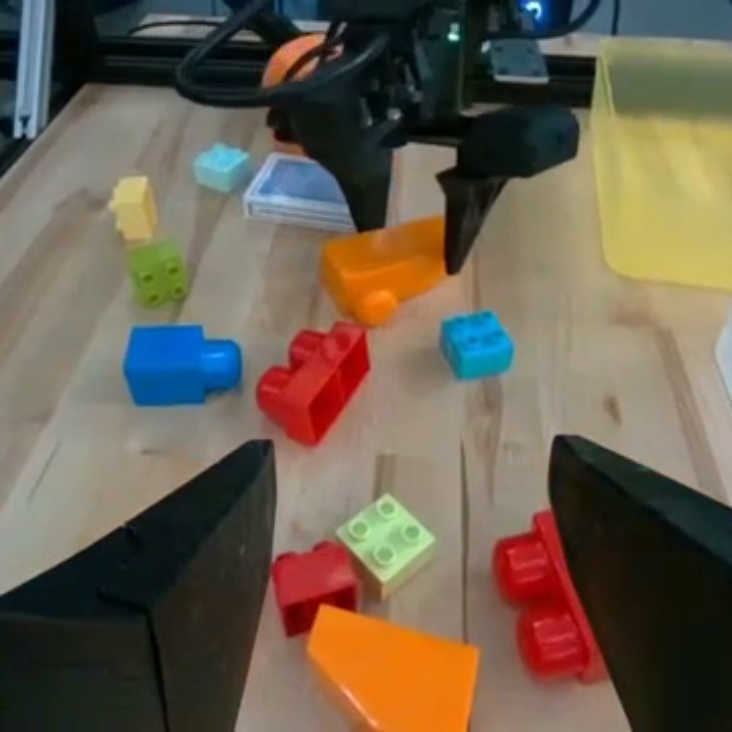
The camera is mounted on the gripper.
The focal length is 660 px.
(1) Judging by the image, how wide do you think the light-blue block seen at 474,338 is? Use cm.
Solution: 3.9
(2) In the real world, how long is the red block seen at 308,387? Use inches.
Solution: 2.6
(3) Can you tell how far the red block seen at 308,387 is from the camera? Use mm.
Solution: 332
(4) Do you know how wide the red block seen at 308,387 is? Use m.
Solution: 0.041
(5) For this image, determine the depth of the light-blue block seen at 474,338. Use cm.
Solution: 37.2
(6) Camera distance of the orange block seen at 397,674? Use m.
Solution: 0.237
